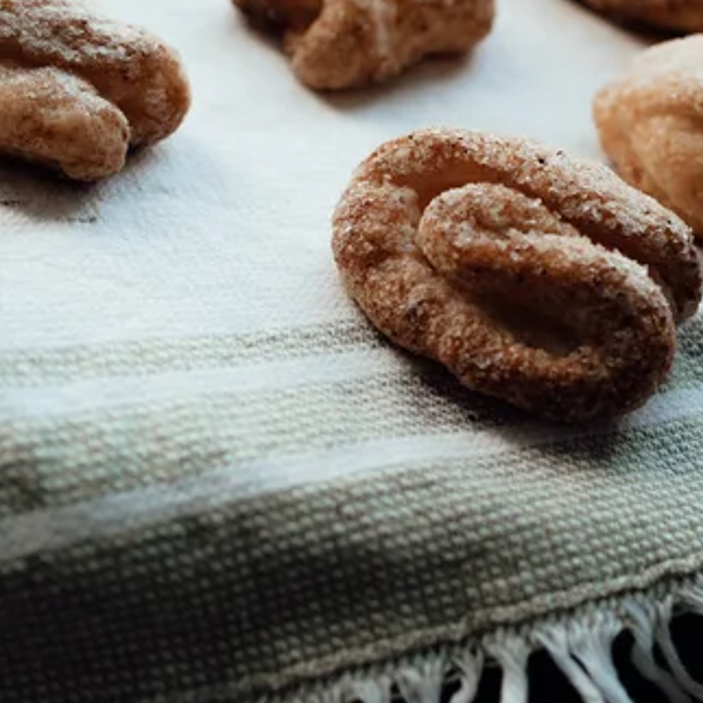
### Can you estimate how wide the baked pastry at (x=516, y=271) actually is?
around 4.2 centimetres

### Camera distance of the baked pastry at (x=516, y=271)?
around 38.7 centimetres

